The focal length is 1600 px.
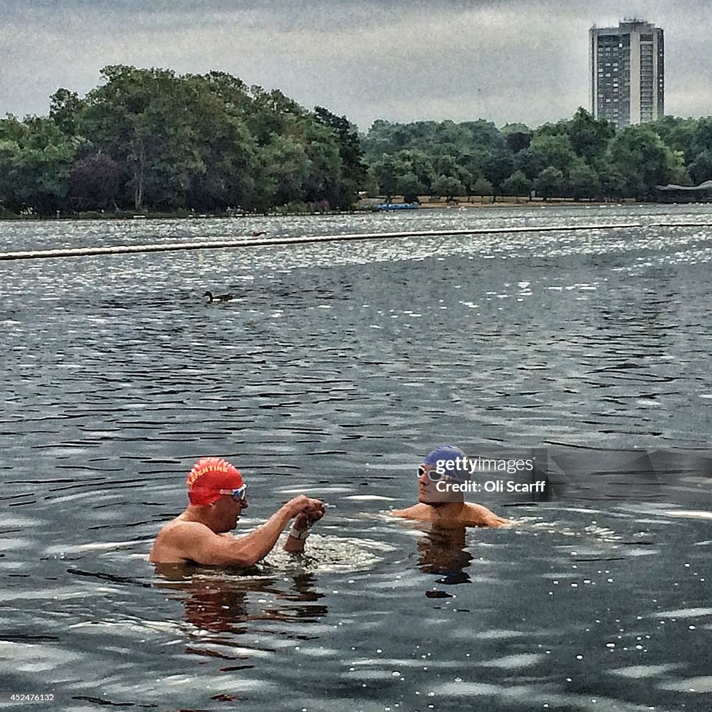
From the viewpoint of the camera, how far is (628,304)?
41.0m

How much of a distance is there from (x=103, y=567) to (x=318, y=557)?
159cm

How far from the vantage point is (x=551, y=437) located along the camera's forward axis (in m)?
17.8

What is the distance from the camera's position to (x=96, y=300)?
45.4m

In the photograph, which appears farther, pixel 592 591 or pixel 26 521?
pixel 26 521

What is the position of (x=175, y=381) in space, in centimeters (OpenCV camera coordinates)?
(-270, 38, 2391)

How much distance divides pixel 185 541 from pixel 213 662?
2106 mm

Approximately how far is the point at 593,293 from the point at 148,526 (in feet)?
111

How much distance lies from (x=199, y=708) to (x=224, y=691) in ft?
0.96

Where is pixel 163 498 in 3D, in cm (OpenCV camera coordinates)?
(-175, 129, 1453)

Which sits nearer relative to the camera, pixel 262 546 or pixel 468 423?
pixel 262 546

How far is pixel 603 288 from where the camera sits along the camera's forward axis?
4816 centimetres

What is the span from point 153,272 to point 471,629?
53213 mm

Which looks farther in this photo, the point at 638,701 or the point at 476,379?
the point at 476,379

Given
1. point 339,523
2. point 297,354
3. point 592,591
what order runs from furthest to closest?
1. point 297,354
2. point 339,523
3. point 592,591

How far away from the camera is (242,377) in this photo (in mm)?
24172

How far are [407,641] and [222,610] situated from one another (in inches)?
53.7

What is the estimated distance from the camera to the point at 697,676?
9.09 metres

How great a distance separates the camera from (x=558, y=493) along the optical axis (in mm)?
14625

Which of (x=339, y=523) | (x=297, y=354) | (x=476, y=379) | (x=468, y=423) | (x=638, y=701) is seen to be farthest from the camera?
(x=297, y=354)

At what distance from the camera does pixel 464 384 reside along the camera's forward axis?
22812 millimetres

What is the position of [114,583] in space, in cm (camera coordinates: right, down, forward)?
(-171, 161, 1132)

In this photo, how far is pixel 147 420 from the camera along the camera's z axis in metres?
19.5
